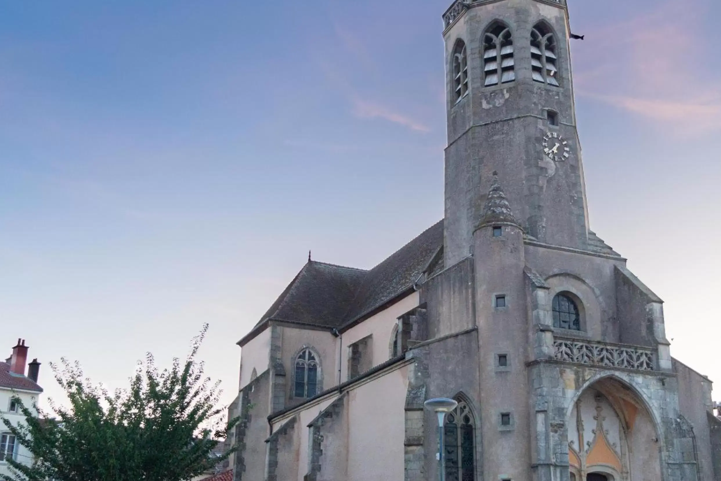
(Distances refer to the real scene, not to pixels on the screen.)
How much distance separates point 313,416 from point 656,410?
36.4 ft

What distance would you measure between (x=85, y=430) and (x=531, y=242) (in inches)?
506

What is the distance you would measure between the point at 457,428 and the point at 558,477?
2.88 metres

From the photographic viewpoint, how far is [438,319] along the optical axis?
22877 mm

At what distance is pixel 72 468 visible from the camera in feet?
57.4

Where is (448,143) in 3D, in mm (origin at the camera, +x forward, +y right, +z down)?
(26424, 2971, -3272)

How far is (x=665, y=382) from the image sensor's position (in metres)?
21.2

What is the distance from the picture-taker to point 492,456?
1989 cm

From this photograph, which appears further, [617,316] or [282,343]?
[282,343]

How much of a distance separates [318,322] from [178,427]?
14.0 m

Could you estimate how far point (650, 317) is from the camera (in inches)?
866

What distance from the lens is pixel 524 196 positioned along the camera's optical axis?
2352 cm

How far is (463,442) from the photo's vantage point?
2036 centimetres

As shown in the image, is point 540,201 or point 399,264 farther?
point 399,264

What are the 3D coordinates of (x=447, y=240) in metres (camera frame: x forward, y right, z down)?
(24.97, 2.79, 0.00)

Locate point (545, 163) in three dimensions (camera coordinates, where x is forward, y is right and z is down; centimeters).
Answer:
(2403, 571, -238)

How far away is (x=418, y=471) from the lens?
19.4 metres

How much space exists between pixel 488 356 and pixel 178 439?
8.17 metres

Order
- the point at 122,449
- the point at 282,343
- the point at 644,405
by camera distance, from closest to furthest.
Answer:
1. the point at 122,449
2. the point at 644,405
3. the point at 282,343

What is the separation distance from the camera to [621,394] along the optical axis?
70.4ft

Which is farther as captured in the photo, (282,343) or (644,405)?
(282,343)

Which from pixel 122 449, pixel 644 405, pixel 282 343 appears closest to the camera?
pixel 122 449

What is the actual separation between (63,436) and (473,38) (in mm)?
17481
